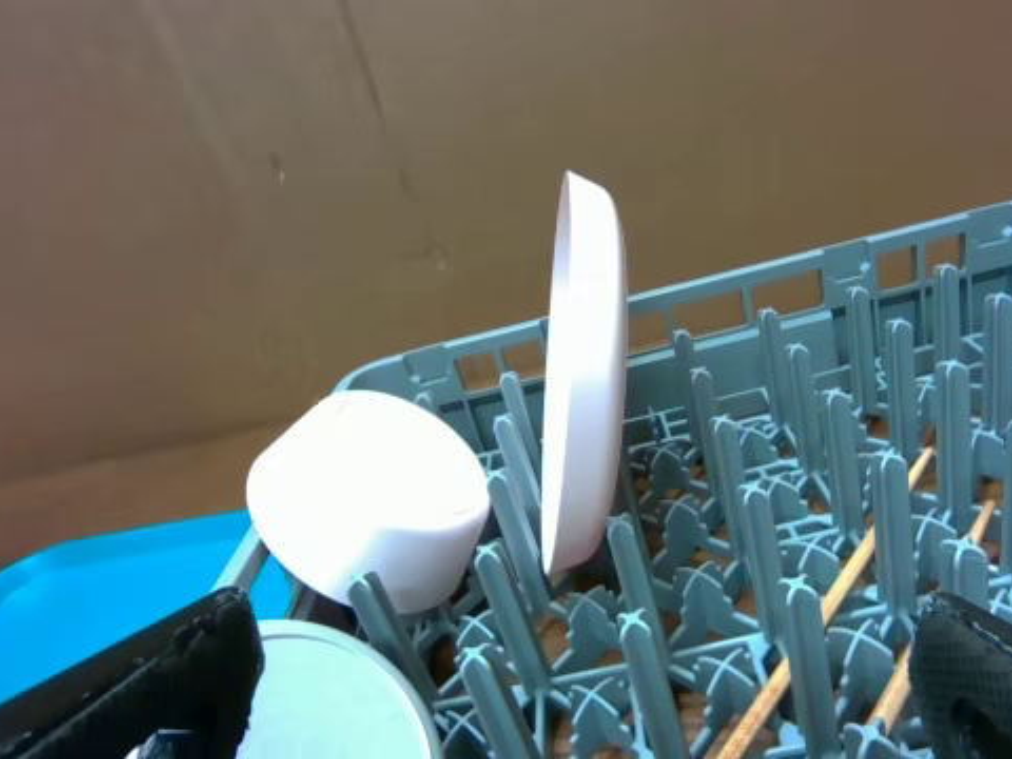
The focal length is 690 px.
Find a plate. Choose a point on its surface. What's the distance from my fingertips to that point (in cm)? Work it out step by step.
Where the fingertips would meet: at (580, 628), depth ≈ 9.5 cm
Plate: at (585, 336), depth ≈ 24.2 cm
Forward = object depth − fingertip depth = 24.2 − 9.5 = 14.7 cm
Right of the fingertips ≈ 0.1 cm
Down from the fingertips ≈ -4.9 cm
Total distance = √(forward² + right² + down²) = √(14.7² + 0.1² + (-4.9)²) = 15.5 cm
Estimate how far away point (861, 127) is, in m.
0.546
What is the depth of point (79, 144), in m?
0.564
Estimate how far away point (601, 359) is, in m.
0.241
